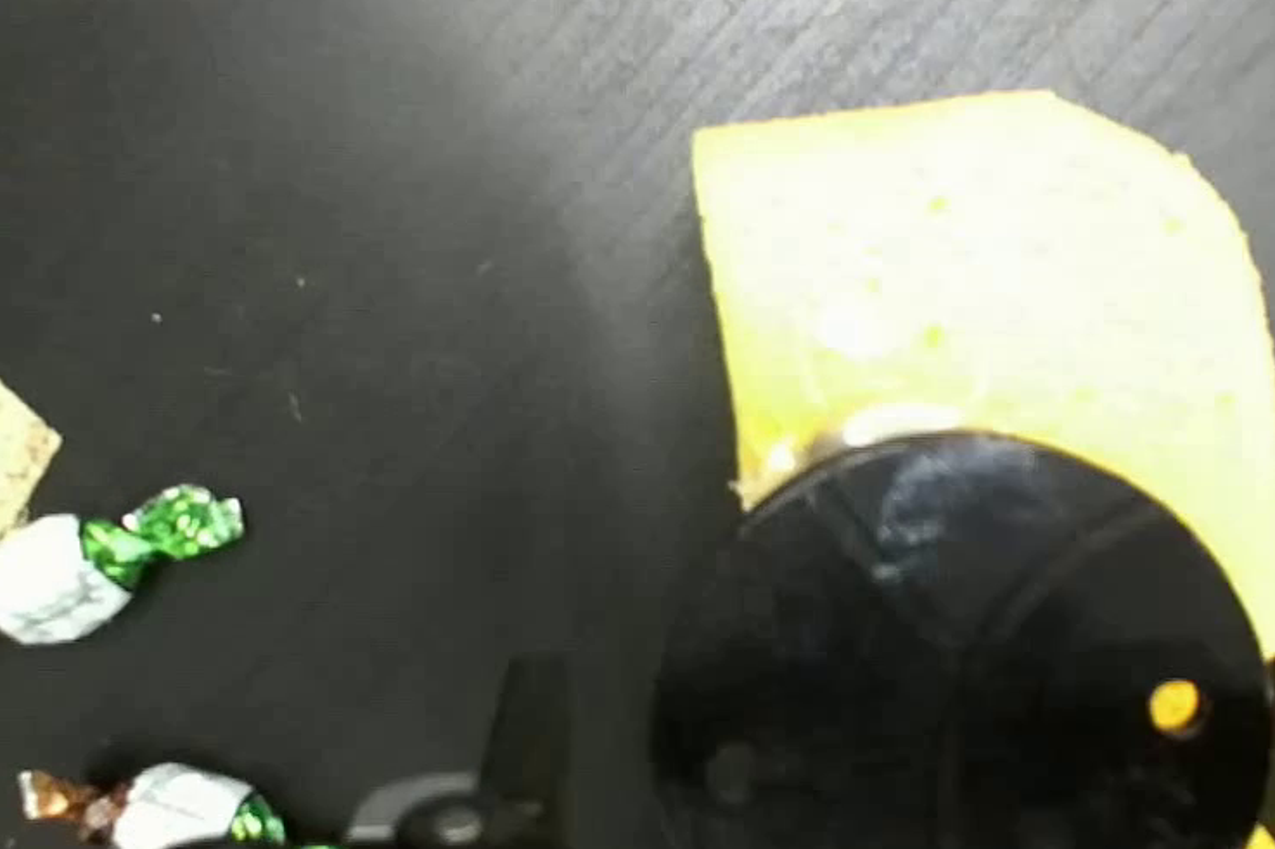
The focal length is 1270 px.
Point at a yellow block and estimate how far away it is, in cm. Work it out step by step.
Pixel: (986, 275)
Edge pixels: (738, 422), (1274, 359)
Size in pixels = √((1274 - 738)² + (422 - 359)²) = 540 px
Actual size ≈ 7.2 cm
Distance = focal length · actual size / size in pixels = 1270 · 7.2 / 540 = 16.9 cm
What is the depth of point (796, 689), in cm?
14.3
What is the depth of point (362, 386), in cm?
22.8
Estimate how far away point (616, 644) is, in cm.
23.2
